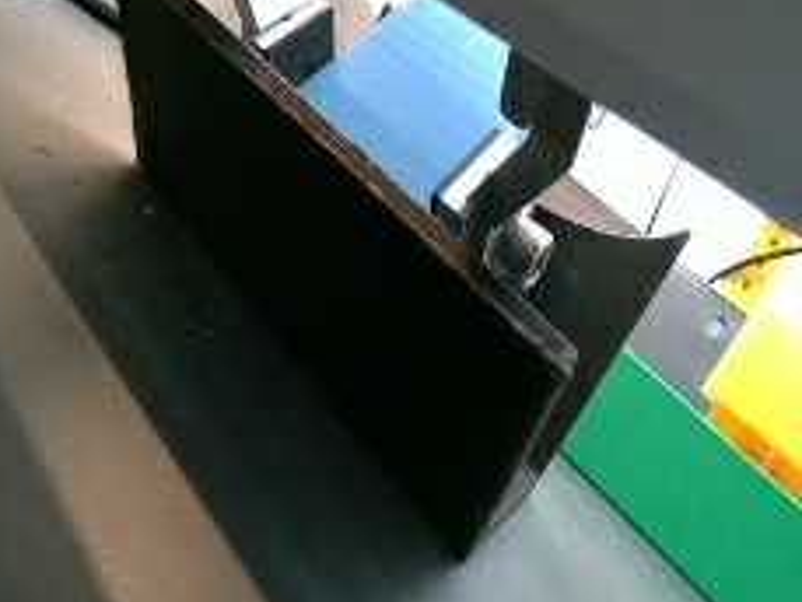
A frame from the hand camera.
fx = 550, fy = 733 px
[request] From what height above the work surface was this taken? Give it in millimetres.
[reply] 38 mm
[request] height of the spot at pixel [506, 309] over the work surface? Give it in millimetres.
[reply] 35 mm
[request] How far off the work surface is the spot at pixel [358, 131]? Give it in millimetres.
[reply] 40 mm
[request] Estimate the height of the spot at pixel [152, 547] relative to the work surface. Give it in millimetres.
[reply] 0 mm
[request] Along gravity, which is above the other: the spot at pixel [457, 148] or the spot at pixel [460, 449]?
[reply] the spot at pixel [457, 148]
